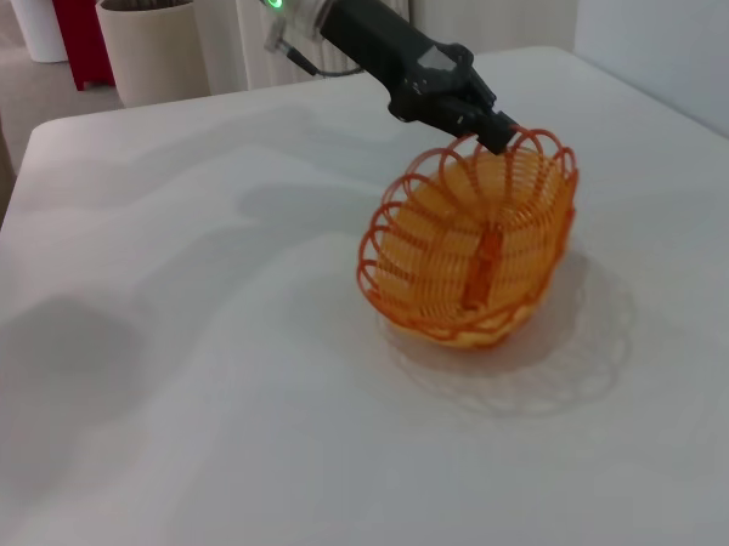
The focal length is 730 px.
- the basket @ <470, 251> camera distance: 45.3 centimetres
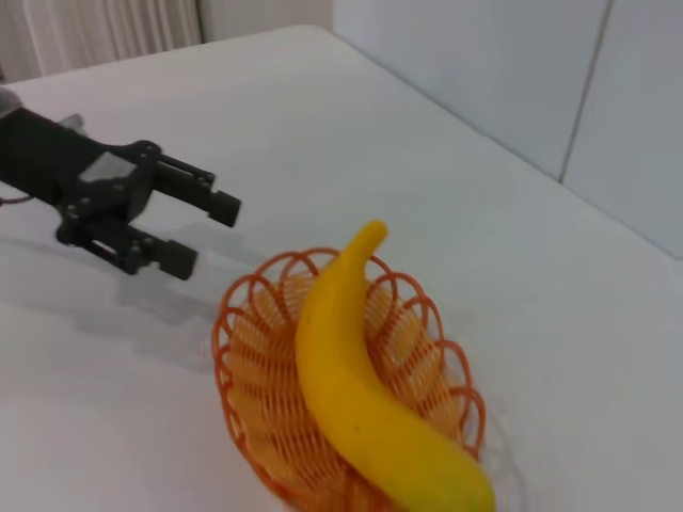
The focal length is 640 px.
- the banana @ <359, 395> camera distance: 29.1 centimetres
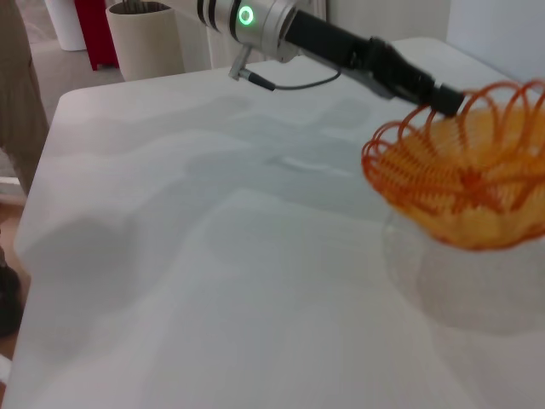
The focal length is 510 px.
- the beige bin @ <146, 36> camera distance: 194.8 centimetres
